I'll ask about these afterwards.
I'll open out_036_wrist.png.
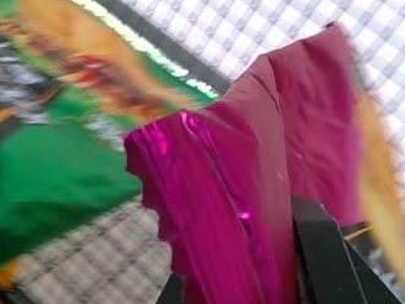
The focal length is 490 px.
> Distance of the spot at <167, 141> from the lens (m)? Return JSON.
{"result_m": 0.060}
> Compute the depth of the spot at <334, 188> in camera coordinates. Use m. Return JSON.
{"result_m": 0.124}
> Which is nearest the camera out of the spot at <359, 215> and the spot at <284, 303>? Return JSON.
{"result": "spot at <284, 303>"}
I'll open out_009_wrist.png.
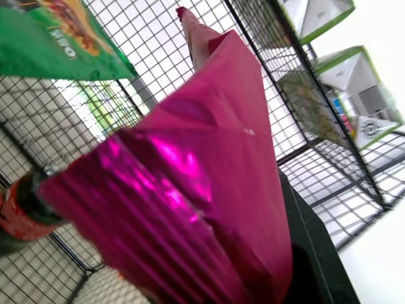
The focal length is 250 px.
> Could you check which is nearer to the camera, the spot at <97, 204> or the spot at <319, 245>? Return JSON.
{"result": "spot at <97, 204>"}
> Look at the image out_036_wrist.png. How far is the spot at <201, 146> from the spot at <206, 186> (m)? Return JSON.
{"result_m": 0.005}
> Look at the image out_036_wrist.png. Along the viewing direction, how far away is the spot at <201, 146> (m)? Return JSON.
{"result_m": 0.061}
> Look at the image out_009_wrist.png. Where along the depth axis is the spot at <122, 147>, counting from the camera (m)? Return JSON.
{"result_m": 0.045}
